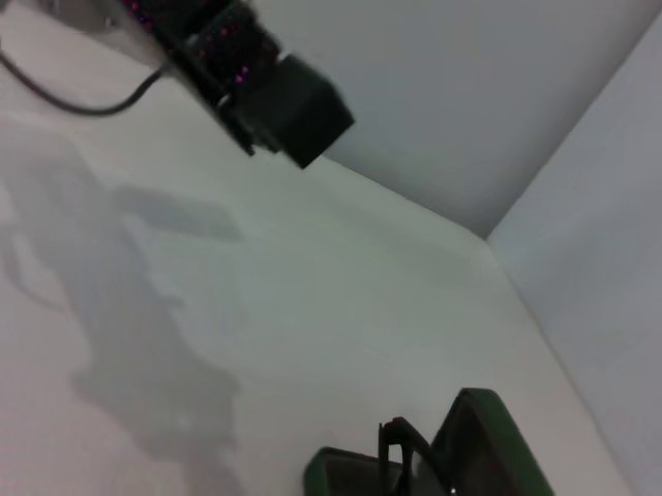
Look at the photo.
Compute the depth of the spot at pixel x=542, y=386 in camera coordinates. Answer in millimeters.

roughly 496 millimeters

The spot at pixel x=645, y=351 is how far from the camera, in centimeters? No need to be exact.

roughly 47 centimeters

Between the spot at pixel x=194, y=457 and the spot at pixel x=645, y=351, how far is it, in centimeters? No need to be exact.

roughly 36 centimeters

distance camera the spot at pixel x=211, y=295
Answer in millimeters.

roughly 359 millimeters

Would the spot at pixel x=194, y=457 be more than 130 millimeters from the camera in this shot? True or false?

true

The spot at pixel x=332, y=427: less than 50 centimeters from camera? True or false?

true

